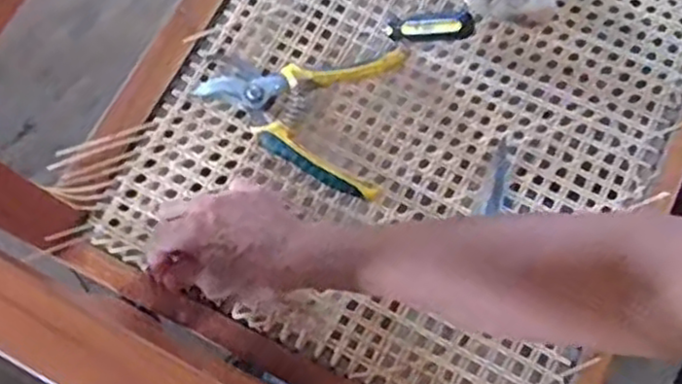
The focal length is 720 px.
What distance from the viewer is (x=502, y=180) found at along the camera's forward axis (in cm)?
61.1

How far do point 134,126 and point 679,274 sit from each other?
470 mm

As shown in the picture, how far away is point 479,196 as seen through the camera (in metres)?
0.609

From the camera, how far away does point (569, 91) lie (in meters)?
0.629

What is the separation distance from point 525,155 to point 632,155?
0.090 m

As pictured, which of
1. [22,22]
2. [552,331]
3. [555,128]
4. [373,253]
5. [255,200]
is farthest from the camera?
[22,22]

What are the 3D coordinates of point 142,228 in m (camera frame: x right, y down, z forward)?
(-0.169, 0.031, 0.619)

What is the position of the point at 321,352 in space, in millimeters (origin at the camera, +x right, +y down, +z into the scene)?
(-15, 129, 581)

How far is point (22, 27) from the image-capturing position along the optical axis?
1.152m

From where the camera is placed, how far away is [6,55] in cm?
115.0

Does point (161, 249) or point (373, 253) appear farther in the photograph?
point (161, 249)

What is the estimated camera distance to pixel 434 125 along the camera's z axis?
63.2 centimetres

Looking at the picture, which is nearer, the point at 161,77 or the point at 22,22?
the point at 161,77

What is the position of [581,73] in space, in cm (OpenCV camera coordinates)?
(21.4, -10.6, 63.4)

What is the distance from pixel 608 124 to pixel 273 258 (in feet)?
1.041

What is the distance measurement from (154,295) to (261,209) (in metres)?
0.126

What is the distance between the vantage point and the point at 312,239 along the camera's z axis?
0.501 meters

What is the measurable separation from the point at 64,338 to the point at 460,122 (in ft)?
1.311

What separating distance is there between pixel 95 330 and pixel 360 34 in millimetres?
413

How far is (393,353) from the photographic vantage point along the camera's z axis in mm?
578

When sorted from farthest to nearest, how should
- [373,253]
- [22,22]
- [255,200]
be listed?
1. [22,22]
2. [255,200]
3. [373,253]

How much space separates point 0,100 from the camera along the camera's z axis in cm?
115.6

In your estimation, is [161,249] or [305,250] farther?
[161,249]
